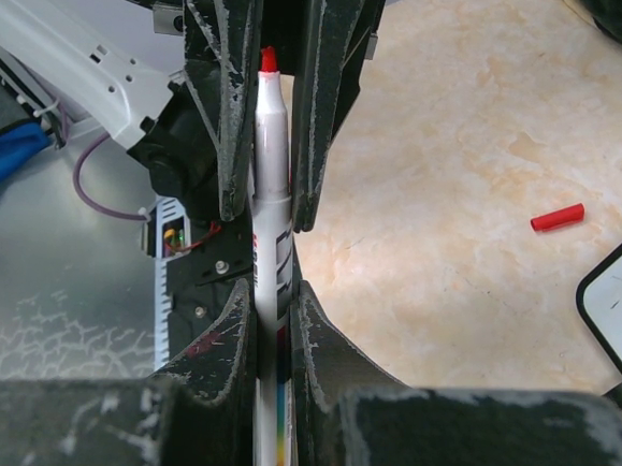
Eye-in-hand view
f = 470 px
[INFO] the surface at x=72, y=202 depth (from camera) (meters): 0.62
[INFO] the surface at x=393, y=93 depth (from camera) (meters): 0.55
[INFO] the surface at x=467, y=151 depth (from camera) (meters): 0.47
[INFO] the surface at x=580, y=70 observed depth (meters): 0.48
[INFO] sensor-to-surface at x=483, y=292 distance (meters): 0.39
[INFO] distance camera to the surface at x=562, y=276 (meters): 0.38
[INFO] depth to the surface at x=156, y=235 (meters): 0.54
